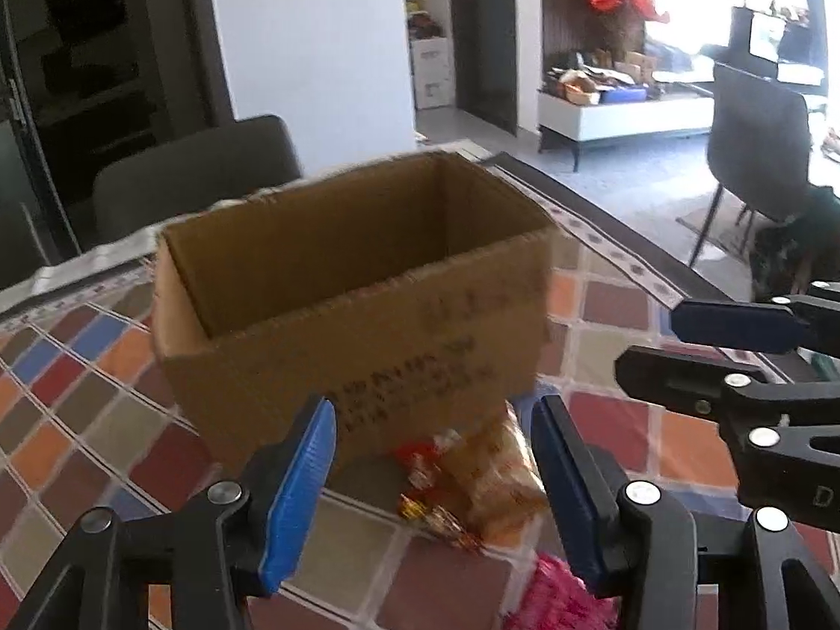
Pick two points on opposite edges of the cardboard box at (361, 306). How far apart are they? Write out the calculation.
Physical size ≈ 19.5 cm
Edges: (319, 180), (406, 440)
Size in pixels = √((406 - 319)² + (440 - 180)²) = 274 px
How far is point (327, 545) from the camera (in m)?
0.254
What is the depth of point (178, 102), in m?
1.316
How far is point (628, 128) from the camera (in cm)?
239.4
